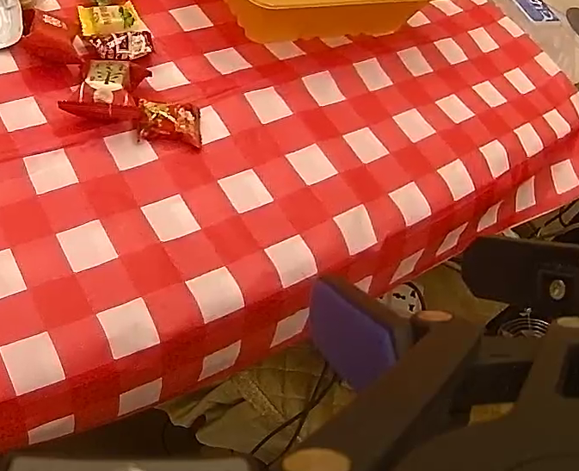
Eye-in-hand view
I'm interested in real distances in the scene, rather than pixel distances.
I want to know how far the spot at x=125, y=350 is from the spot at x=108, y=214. 3.4 inches
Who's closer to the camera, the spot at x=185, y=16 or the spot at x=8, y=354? The spot at x=8, y=354
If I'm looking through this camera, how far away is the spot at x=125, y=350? 13.1 inches
